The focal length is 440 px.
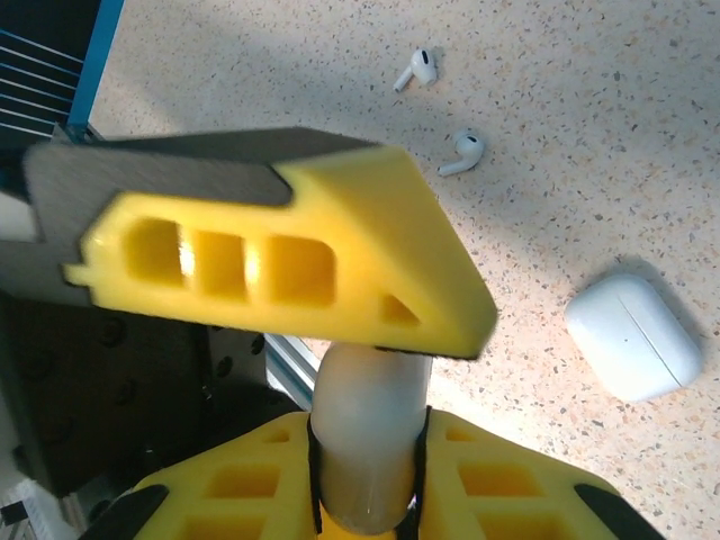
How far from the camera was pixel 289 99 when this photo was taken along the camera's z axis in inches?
14.14

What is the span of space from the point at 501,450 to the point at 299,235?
4.8 cm

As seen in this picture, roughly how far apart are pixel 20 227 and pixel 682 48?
277mm

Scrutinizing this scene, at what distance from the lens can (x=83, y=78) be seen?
0.582 m

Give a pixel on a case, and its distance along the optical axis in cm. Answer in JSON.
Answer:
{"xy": [628, 339], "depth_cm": 20.9}

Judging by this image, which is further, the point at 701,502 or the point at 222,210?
the point at 701,502

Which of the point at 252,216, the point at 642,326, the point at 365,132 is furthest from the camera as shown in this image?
the point at 365,132

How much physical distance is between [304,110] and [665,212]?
258 mm

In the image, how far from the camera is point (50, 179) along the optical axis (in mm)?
63

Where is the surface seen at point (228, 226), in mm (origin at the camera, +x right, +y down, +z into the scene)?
(-18, -7, 61)

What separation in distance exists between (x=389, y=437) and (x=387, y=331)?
0.023m

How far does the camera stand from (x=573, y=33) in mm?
242

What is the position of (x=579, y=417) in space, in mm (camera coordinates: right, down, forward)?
(119, 78, 239)

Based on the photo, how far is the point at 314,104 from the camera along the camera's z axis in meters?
0.345

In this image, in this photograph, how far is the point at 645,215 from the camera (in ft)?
0.731

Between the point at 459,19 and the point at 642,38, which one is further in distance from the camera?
the point at 459,19

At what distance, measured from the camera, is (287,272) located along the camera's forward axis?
0.064 m

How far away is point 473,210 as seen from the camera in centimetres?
27.3
